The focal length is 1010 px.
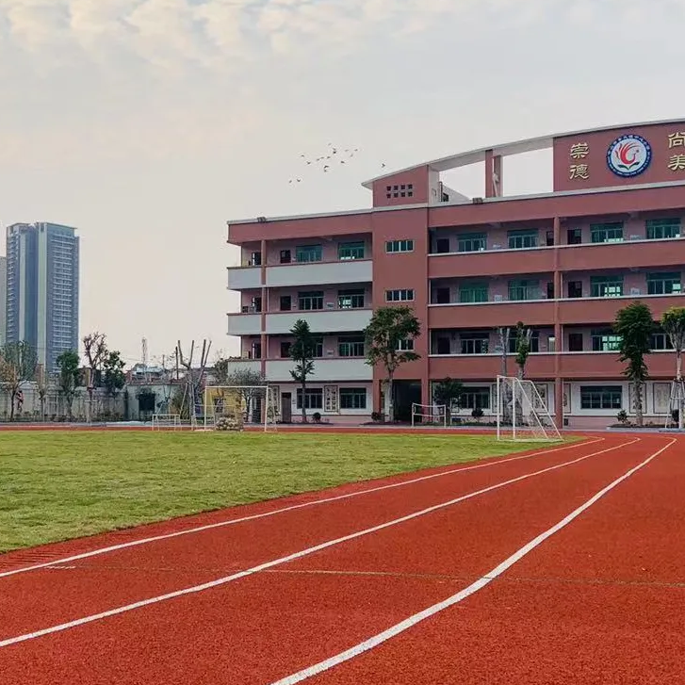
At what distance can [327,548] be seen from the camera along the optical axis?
10.5 m

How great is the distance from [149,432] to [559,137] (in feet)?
105

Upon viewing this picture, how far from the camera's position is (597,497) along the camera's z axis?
15.8 m

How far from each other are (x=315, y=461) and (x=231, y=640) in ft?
58.7

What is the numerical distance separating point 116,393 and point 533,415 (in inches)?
1486

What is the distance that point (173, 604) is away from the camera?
7.53 meters

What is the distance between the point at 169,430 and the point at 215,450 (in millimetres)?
20617

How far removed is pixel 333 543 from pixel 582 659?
5.05 metres

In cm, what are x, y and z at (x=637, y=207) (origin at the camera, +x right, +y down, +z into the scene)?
(1683, -770, 6017)

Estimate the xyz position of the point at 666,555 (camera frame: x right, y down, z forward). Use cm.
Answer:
(312, 207, 1007)

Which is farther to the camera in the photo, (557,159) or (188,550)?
(557,159)

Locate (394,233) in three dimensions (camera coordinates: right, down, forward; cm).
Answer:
(329, -706, 6632)

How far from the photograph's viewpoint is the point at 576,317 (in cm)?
6128

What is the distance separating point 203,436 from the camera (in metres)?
39.6

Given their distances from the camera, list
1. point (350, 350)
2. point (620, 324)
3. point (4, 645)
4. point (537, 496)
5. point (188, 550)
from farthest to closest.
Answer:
point (350, 350) > point (620, 324) > point (537, 496) > point (188, 550) > point (4, 645)

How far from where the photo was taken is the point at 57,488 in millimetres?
16484

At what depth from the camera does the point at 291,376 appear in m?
69.1

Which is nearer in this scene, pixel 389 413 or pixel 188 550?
pixel 188 550

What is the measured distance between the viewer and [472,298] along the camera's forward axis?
65174mm

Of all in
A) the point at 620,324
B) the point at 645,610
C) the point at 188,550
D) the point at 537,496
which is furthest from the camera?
the point at 620,324

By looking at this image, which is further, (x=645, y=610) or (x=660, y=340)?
(x=660, y=340)

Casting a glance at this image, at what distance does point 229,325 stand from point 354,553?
62.1 m

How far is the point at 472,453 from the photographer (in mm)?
28894
